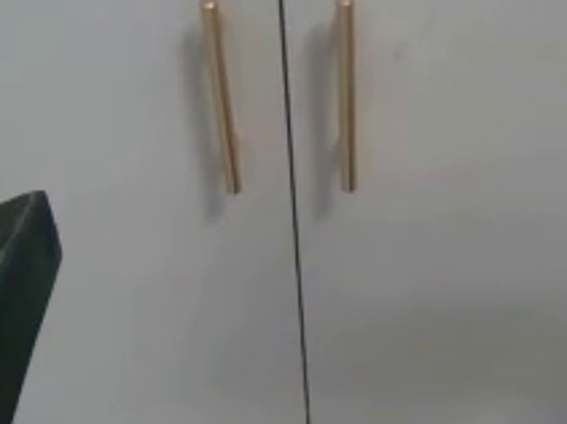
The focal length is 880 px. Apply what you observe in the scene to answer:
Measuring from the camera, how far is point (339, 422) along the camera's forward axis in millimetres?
834

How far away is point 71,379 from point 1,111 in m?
0.291

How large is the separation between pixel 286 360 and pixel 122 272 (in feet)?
0.564

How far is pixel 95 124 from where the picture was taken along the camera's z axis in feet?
1.981

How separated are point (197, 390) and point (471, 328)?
25.6 cm

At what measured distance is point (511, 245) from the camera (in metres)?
0.676

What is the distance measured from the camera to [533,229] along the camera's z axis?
26.07 inches

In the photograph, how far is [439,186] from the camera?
2.089ft

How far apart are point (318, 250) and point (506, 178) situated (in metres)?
0.154

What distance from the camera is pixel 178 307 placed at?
726 mm

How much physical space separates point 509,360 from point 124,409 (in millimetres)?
359

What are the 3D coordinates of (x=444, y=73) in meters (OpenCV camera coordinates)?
(0.105, -0.090, 0.571)

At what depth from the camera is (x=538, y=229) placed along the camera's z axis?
2.173 feet

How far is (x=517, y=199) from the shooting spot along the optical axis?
0.644 m

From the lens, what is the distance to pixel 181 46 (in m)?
0.561

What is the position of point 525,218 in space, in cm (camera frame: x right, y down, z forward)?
(18.2, 0.6, 65.6)

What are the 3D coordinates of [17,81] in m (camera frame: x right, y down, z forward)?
(-0.174, -0.084, 0.580)

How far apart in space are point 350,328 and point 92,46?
0.326 metres
